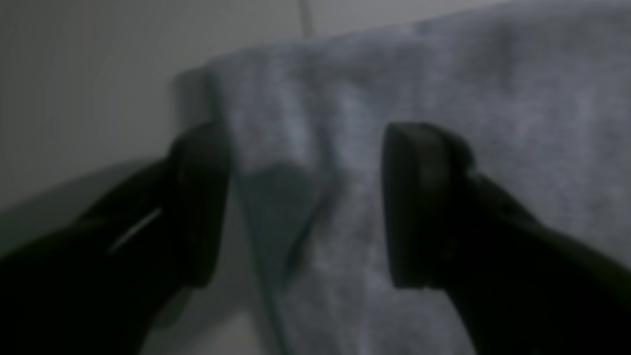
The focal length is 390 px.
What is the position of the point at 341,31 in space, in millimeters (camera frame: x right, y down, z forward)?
(9, -53, 138)

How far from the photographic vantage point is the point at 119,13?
0.419ft

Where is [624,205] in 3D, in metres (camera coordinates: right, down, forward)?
(0.127, 0.011, 0.156)

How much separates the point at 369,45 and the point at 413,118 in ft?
0.100

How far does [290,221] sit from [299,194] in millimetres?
10

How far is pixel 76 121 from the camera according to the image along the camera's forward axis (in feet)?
0.422

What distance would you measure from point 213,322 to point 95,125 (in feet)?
0.264

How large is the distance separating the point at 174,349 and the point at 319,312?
0.054 meters

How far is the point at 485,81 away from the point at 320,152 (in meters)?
0.069

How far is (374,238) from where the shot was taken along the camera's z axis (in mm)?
143

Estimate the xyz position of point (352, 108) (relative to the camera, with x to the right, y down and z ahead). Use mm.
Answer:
(13, -25, 137)

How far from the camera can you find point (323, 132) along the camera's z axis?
0.136 meters

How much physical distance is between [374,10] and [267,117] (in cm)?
5.5

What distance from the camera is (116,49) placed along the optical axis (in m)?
0.129

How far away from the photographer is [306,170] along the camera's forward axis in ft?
0.446

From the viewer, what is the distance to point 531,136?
0.147 m

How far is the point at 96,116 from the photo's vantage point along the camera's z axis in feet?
0.425

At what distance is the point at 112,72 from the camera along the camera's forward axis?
12.9 centimetres
